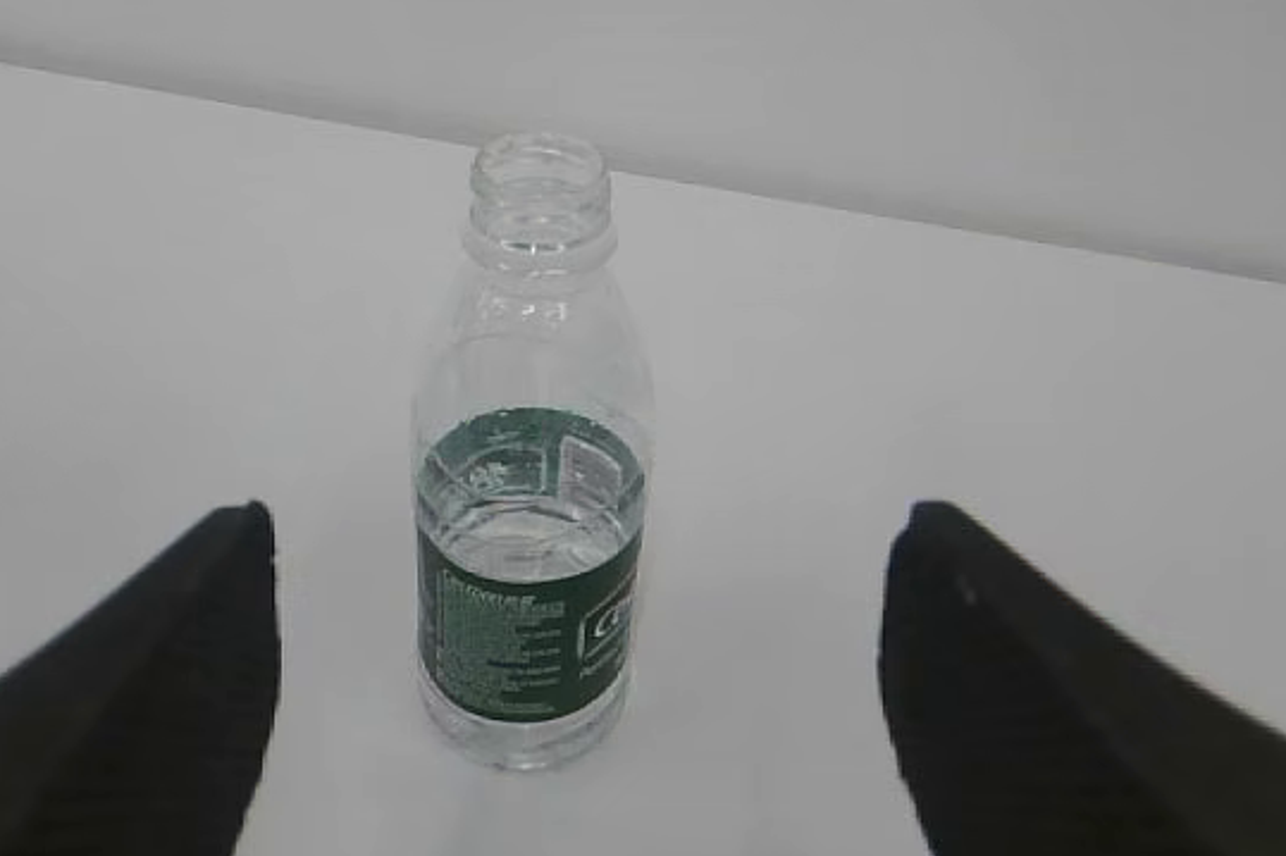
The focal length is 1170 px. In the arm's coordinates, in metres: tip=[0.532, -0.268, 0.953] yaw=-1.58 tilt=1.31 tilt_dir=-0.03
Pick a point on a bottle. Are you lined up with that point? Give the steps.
Bottle: pixel (535, 401)
Where the gripper would land, going straight down: below the picture
Error right in the picture ≈ 0.001 m
Error up in the picture ≈ 0.108 m
Picture right, in the arm's axes = (cos(yaw), sin(yaw)) = (cos(-1.58), sin(-1.58)) = (-0.009, -1.000)
Picture up, in the arm's axes = (-sin(yaw), cos(yaw)) = (1.000, -0.009)
Move = error right · picture right + error up · picture up = 0.001 · (-0.009, -1.000) + 0.108 · (1.000, -0.009) = (0.108, -0.002) m
Goal = tip + move = (0.532, -0.268) + (0.108, -0.002) = (0.640, -0.270) m
Length of the move = √(0.108² + (-0.002)²) = 0.108 m
Lined up (within 0.02 m)? 0.108 ≥ 0.02, so no
